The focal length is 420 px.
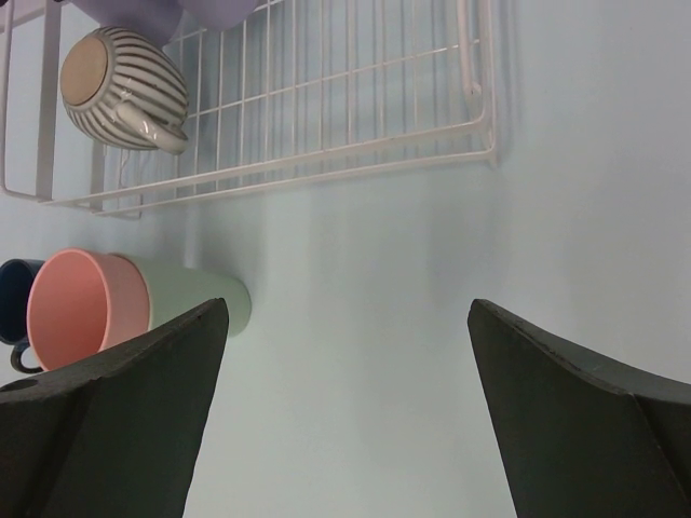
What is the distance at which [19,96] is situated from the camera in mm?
599

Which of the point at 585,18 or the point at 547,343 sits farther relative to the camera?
the point at 585,18

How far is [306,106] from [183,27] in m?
0.158

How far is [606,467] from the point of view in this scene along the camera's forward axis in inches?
2.80

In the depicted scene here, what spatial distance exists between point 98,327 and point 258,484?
200 mm

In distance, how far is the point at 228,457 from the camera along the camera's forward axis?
0.404 meters

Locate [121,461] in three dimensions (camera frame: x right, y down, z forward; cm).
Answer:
(-4.5, 4.0, 8.2)

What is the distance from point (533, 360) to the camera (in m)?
0.098

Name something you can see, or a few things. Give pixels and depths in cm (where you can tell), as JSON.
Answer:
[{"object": "pink cup", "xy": [81, 308], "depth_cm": 31.5}, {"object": "navy mug", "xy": [16, 292], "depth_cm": 46.1}, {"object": "green cup", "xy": [200, 301]}, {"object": "ribbed cup", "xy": [120, 75], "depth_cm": 33.7}]

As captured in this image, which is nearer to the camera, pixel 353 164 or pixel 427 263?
pixel 427 263

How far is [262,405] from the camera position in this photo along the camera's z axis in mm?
391

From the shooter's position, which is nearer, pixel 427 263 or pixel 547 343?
pixel 547 343

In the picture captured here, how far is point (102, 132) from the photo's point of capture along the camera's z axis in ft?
1.165

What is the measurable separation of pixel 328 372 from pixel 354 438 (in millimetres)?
58

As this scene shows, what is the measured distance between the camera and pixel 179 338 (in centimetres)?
11.0

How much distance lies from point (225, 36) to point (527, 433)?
470mm

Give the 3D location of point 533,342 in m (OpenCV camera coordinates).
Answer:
(0.044, 0.020, 0.101)

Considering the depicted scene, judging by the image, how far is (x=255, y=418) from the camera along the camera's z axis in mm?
393
